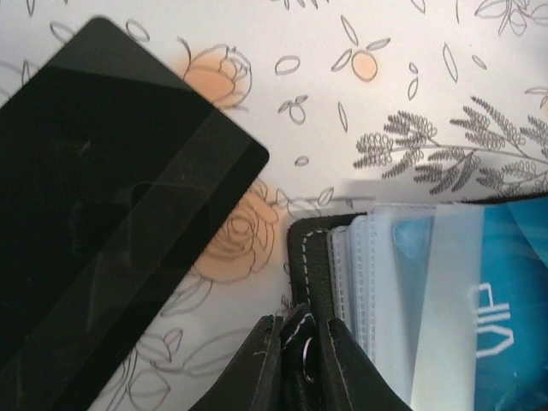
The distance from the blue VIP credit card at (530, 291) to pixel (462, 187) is 0.038 metres.
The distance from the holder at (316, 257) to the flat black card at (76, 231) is 0.058 metres.
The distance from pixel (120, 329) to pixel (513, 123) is 0.144 metres.
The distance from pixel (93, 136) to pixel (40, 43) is 0.023 metres.
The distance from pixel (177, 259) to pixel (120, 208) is 0.018 metres.
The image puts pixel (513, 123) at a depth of 0.131 metres.
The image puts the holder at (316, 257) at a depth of 0.098 metres.
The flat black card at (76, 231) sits 0.086 metres from the camera.
